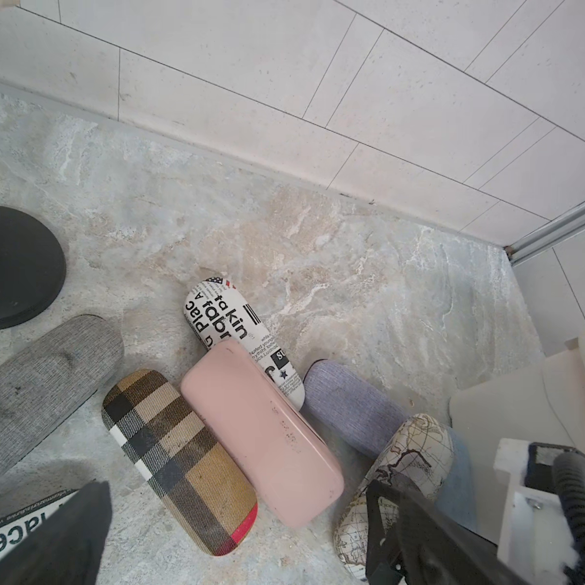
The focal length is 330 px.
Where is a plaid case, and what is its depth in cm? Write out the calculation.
Location: (176, 456)
Edge pixels: (120, 381), (243, 539)
Span in the image = sqrt((243 - 120)^2 + (539 - 381)^2) = 200 px
True span ≈ 15.6 cm
Distance from the camera = focal length * true span / span in the image = 330 * 15.6 / 200 = 25.7 cm
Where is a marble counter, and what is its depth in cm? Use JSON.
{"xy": [359, 283], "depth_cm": 46.0}
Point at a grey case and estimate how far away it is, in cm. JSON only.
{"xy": [5, 410], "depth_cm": 23.1}
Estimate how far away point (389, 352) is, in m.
0.433
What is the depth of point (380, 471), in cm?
31.3
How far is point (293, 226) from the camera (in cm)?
45.3
